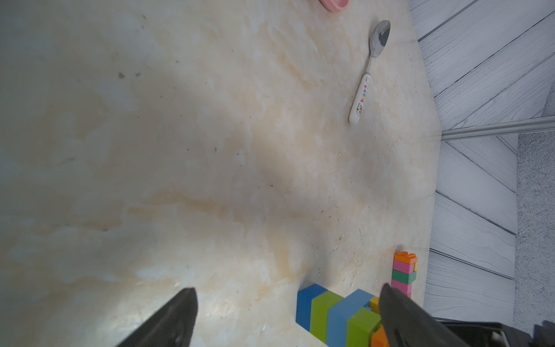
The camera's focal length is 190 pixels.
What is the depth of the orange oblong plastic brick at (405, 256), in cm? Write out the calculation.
Real size ≈ 4.6 cm
Endpoints: (395, 254), (417, 260)
Size in the image = √((417 − 395)² + (260 − 254)²) = 23 px
Depth = focal length × real size ÷ size in the image = 190 × 4.6 ÷ 23 = 38.0 cm
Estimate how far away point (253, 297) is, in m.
0.167
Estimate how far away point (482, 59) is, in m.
0.514
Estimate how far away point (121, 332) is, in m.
0.105
